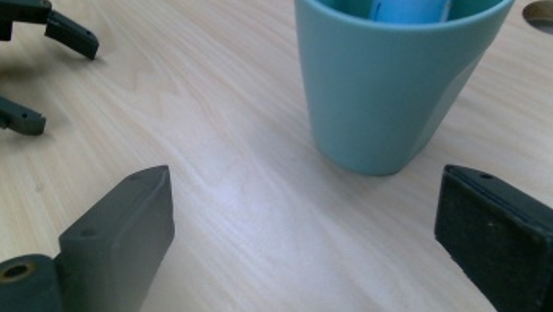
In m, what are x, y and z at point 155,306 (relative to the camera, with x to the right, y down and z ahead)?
(-0.060, 0.074, 0.166)

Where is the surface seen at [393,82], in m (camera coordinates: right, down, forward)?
(0.045, -0.028, 0.132)

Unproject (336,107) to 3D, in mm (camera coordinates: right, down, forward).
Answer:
(28, -23, 162)

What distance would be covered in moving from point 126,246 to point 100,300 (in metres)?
0.01

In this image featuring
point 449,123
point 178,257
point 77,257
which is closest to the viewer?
point 77,257

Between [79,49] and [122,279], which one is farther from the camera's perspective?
[79,49]

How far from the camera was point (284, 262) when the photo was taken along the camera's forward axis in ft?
0.57

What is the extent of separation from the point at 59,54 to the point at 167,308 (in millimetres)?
256

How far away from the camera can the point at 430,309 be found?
154 millimetres

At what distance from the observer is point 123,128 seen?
238mm

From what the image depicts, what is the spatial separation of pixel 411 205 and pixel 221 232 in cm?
10.4

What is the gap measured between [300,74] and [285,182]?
9.3 cm

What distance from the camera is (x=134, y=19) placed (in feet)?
1.06

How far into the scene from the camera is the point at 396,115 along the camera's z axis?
5.85 inches

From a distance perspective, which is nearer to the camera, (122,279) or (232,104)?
(122,279)

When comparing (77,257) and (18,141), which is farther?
(18,141)

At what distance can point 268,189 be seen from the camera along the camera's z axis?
19.8cm

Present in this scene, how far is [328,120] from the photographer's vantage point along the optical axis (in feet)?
0.57

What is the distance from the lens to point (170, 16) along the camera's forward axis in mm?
320

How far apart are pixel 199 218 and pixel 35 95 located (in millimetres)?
188

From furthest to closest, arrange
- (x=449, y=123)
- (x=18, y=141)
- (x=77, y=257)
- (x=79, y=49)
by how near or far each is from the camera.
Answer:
(x=79, y=49) > (x=18, y=141) > (x=449, y=123) > (x=77, y=257)

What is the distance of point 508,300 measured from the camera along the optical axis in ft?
0.24

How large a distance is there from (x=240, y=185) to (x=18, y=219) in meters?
0.14
